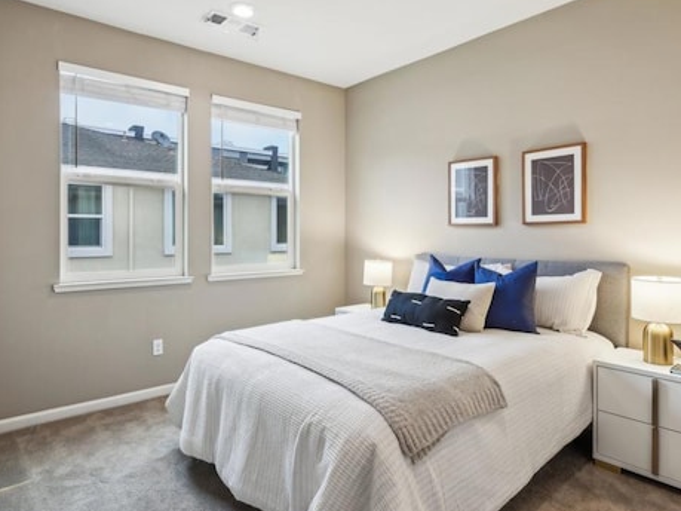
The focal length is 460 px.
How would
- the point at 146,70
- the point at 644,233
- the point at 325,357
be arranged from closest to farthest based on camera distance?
the point at 325,357
the point at 644,233
the point at 146,70

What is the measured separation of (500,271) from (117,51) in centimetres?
311

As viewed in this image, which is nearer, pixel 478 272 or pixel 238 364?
pixel 238 364

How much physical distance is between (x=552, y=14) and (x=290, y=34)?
1828 mm

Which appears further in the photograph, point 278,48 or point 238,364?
point 278,48

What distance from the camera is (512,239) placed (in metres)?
3.39

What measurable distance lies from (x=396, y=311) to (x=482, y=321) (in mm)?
524

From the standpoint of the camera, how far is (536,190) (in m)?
3.22

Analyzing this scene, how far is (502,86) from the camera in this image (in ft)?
11.0

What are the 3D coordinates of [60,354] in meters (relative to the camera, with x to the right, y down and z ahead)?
(-1.88, 0.66, 3.06)

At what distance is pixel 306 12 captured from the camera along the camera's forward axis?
3.02 meters

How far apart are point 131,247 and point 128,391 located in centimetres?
105

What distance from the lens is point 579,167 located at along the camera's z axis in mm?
2988

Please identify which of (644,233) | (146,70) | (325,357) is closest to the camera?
(325,357)

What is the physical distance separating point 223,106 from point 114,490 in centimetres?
281

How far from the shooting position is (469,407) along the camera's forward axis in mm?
1876

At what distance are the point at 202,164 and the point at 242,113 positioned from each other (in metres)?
0.60

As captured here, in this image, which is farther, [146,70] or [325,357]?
[146,70]

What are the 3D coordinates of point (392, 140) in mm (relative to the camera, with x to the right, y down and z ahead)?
(472, -1060, 4199)

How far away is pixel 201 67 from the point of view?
3.60 meters

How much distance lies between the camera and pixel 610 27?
2810 mm

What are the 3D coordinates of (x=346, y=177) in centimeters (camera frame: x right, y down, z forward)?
(6, -80, 467)

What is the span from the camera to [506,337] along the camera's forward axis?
2612 mm
